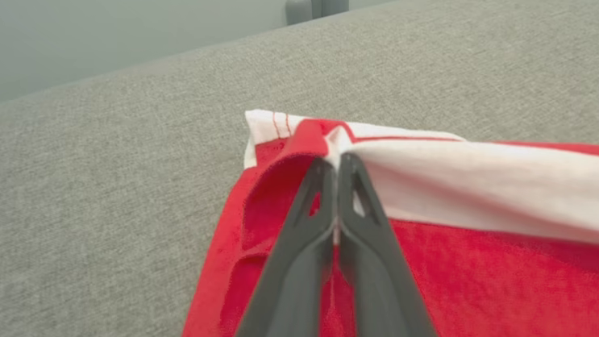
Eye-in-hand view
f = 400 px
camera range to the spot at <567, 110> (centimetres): 19
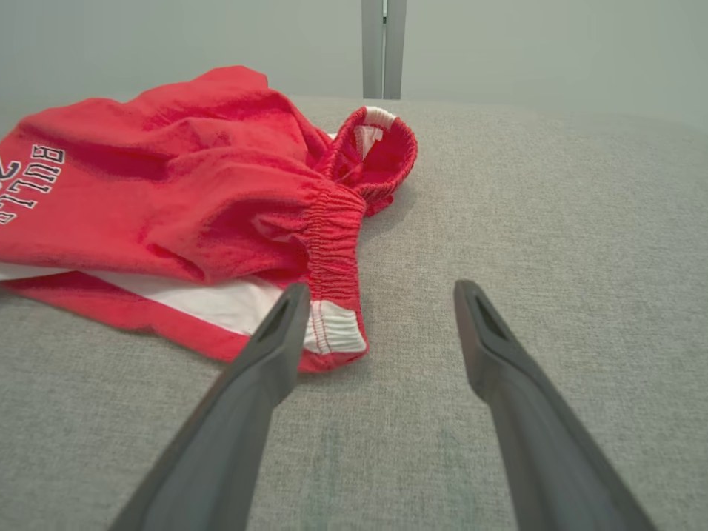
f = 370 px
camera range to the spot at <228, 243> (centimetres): 15
